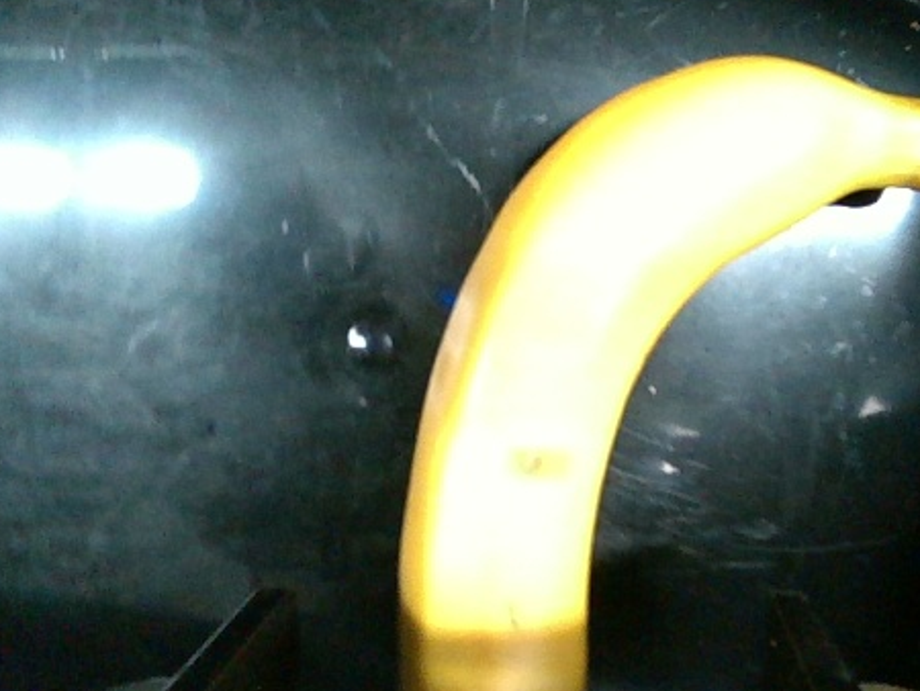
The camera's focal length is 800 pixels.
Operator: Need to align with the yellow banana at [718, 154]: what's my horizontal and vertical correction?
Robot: Right by 3.5 cm; up by 9.7 cm.
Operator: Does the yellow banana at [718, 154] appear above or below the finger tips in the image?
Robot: Above.
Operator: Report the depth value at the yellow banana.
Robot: Approx. 14.1 cm.
